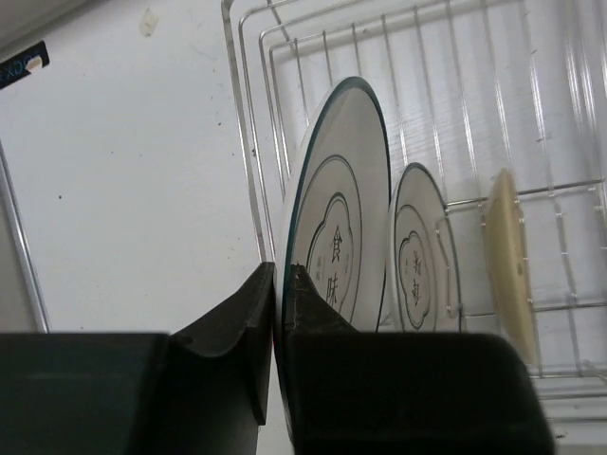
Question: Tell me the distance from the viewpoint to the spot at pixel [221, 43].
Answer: 0.427 meters

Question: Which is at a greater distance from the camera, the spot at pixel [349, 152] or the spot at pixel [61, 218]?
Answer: the spot at pixel [61, 218]

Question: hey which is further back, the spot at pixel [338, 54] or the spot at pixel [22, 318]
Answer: the spot at pixel [22, 318]

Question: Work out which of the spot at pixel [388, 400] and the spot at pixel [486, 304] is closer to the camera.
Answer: the spot at pixel [388, 400]

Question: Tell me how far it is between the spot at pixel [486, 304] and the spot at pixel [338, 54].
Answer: 0.300 meters

